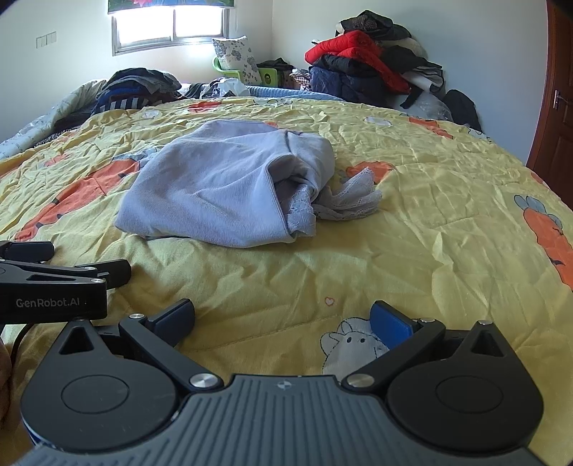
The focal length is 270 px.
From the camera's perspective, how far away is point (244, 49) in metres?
1.85

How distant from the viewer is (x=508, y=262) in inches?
6.68

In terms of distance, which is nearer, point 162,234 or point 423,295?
point 423,295

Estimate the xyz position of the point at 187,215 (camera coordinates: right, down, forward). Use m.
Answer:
(-0.067, -0.017, 0.177)

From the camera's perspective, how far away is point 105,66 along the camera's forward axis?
4.551 ft

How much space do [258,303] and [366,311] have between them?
2.42 inches

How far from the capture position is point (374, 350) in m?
0.12

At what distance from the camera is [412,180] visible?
0.28m

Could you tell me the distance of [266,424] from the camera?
0.141 ft

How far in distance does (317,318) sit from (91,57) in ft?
7.65

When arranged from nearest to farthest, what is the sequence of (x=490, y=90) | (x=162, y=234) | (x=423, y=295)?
(x=423, y=295) < (x=162, y=234) < (x=490, y=90)

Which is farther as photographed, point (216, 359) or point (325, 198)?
point (325, 198)

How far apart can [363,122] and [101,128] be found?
626 millimetres

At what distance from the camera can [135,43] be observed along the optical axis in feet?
4.78

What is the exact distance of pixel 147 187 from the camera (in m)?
0.19

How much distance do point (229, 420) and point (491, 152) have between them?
25.59 inches

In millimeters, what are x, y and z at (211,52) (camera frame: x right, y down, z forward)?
(-657, -1728, 1953)
